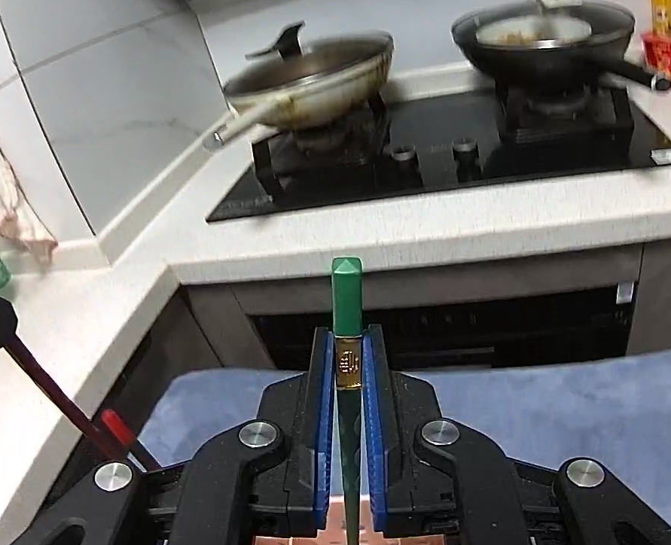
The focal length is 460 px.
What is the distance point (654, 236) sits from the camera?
48.1 cm

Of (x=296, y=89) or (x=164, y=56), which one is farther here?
(x=164, y=56)

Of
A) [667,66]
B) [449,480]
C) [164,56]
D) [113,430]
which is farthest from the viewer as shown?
[164,56]

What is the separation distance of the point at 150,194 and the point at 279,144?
0.270 meters

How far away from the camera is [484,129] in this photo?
0.756 meters

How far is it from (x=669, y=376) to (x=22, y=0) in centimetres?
98.7

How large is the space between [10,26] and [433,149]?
2.367 feet

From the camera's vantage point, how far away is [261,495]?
0.230 ft

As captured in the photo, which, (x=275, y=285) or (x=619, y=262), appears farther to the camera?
(x=275, y=285)

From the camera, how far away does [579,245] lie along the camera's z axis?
51.6 cm

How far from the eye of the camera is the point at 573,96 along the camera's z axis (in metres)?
0.672

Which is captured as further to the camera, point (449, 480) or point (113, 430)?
point (113, 430)

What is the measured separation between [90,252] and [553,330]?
2.473 ft

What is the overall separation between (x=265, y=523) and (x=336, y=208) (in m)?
0.622

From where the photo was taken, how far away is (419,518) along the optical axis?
66mm

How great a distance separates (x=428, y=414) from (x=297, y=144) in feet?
2.705

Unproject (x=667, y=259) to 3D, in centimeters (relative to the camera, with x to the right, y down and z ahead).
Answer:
(44.4, -0.7, 51.1)

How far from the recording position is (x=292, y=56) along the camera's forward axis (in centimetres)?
73.8

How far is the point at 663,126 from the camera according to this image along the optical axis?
1.989 feet

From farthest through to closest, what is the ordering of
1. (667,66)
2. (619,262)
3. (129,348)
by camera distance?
1. (667,66)
2. (129,348)
3. (619,262)

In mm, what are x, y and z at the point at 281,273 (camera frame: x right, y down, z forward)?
(-75, 2, 645)

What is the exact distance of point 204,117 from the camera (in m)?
1.040

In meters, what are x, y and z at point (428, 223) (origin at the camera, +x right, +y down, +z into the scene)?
(0.119, -0.061, 0.583)
